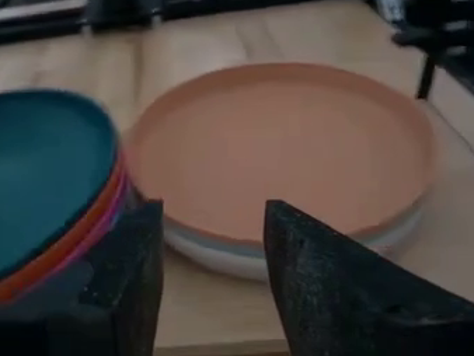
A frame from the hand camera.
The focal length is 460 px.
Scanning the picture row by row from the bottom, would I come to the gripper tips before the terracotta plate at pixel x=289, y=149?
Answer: yes
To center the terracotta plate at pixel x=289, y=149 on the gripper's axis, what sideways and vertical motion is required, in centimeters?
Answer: right by 6.9 and down by 5.9
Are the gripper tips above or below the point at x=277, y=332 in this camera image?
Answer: above
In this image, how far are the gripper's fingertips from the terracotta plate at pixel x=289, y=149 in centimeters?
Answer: 23.1
